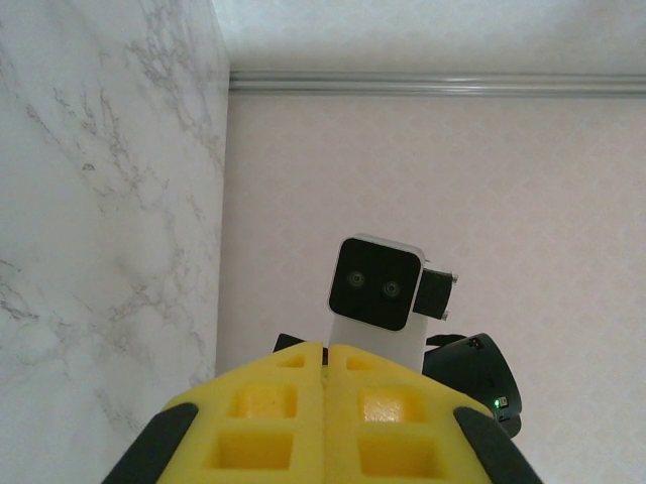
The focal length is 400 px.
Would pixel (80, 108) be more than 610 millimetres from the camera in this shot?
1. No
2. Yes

1.

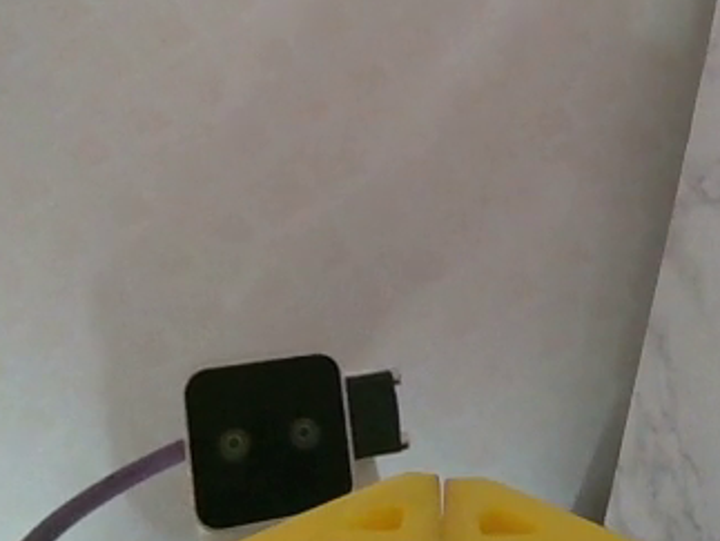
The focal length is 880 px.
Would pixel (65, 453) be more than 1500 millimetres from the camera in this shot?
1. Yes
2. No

2.

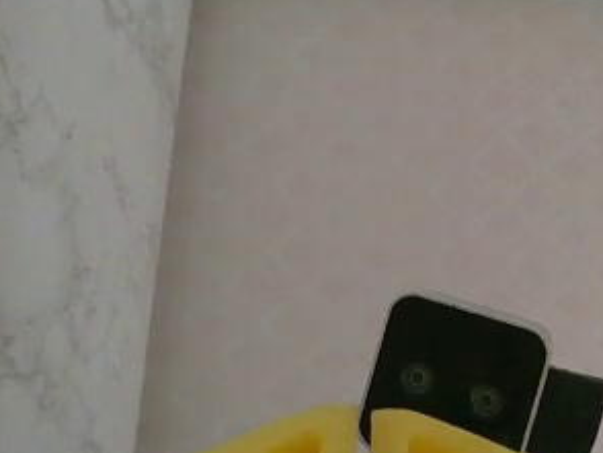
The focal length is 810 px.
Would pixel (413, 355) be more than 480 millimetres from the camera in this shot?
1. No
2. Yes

1.

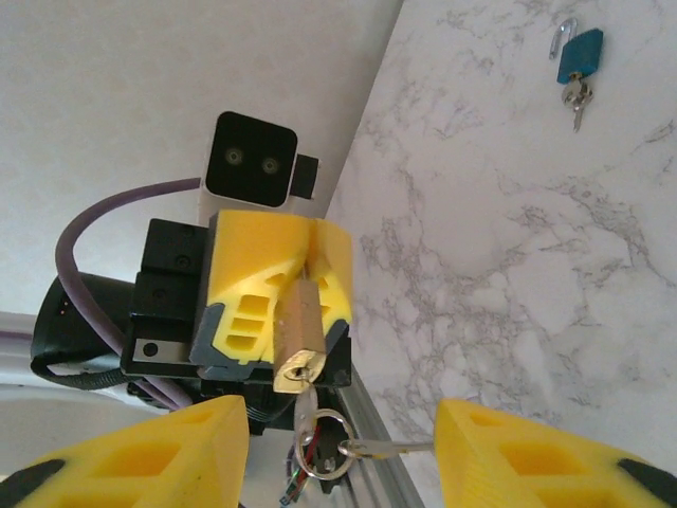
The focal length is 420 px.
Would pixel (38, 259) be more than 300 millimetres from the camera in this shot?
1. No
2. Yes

2.

